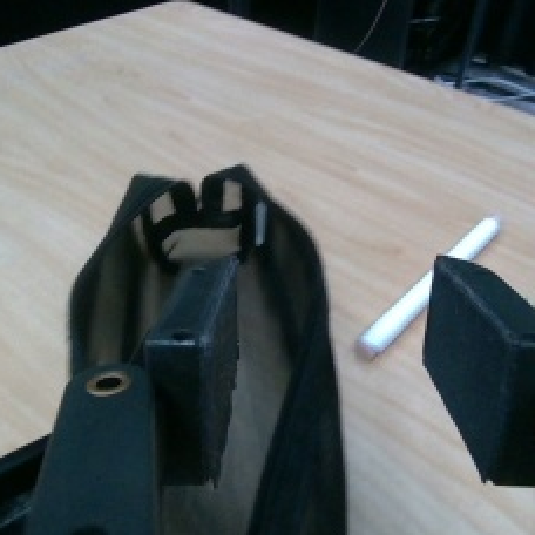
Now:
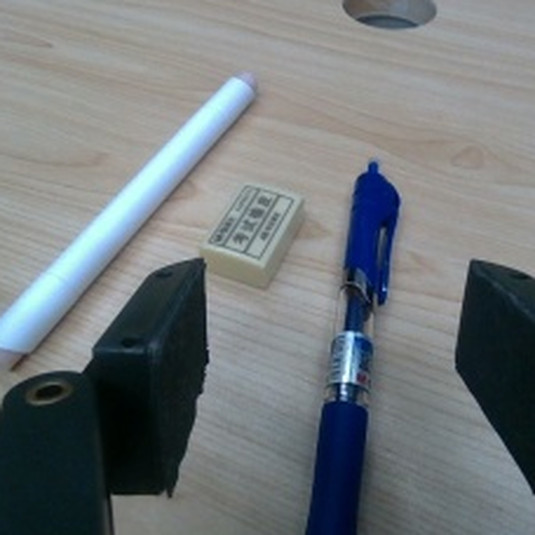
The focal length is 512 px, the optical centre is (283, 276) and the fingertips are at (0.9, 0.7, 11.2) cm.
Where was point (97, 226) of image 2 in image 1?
[415, 292]
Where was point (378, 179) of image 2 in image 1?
out of view
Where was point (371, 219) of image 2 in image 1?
out of view
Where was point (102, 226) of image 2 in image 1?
[418, 293]
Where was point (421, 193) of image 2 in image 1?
out of view
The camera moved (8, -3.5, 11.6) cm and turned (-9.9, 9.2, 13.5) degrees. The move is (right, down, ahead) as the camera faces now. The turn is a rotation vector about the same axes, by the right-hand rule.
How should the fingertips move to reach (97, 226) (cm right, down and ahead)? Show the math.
In image 1: (415, 292)
Lens distortion: small
With the camera's turn undone = (415, 292) rotated by (9.9, -9.2, -13.5) degrees = (322, 183)
Parallax in x = 322 - 97 = 225 px
Pixels from centre = 322 - 283 = 39 px
Depth = (focal length * move right - pixels from centre * move ahead) / parallax = (512 * 8 - 39 * 11.6) / 225 = (4096 - 452.4) / 225 = 3643.6 / 225 = 16.2 cm
Right of the camera = (x - centre x) * depth / focal length = (97 - 283) * 16.2 / 512 = -5.9 cm
Down from the camera = (y - centre y) * depth / focal length = (226 - 276) * 16.2 / 512 = -1.6 cm
From the fingertips = (right, down, depth) - fingertips = (-5.9, -1.6, 16.2) - (0.9, 0.7, 11.2) = (-6.8, -2.3, 5.0) cm
Between the fingers? no
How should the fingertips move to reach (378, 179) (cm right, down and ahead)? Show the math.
In image 1: out of view, so can't triangulate
Depth by eye ≈ 17.6 cm
Right of the camera = (x - centre x) * depth / focal length = (378 - 283) * 17.6 / 512 = 3.3 cm
Down from the camera = (y - centre y) * depth / focal length = (179 - 276) * 17.6 / 512 = -3.3 cm
From the fingertips = (right, down, depth) - fingertips = (3.3, -3.3, 17.6) - (0.9, 0.7, 11.2) = (2.4, -4.0, 6.4) cm
Between the fingers? no
